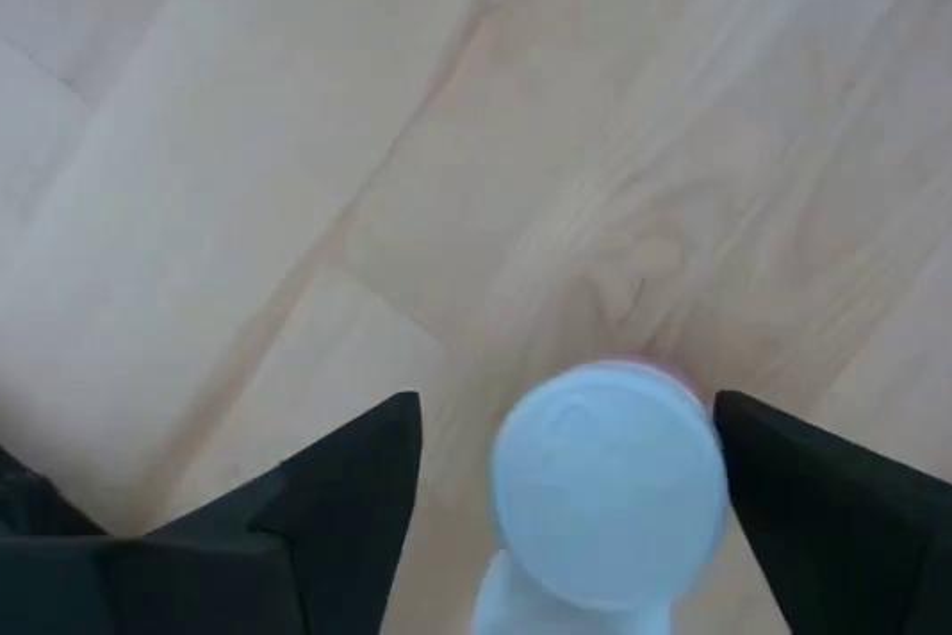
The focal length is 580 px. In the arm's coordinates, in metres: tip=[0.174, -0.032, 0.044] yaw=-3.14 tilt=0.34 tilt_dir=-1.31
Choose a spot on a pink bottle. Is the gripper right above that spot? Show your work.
Pink bottle: at (607, 484)
Spot straight below the gripper: (571, 420)
Offset right in the image ≈ 0.006 m
Offset up in the image ≈ -0.006 m
Image right, in the arm's axes = (cos(yaw), sin(yaw)) = (cos(-3.14), sin(-3.14)) = (-1.000, -0.002)
Image up, in the arm's axes = (-sin(yaw), cos(yaw)) = (0.002, -1.000)
Move = offset right × image right + offset up × image up = 0.006 × (-1.000, -0.002) + (-0.006) × (0.002, -1.000) = (-0.006, 0.006) m
New position = tip + move = (0.174, -0.032) + (-0.006, 0.006) = (0.168, -0.026) m
Distance to move = √((-0.006)² + 0.006²) = 0.008 m
Lined up (within 0.02 m)? 0.008 < 0.02, so yes
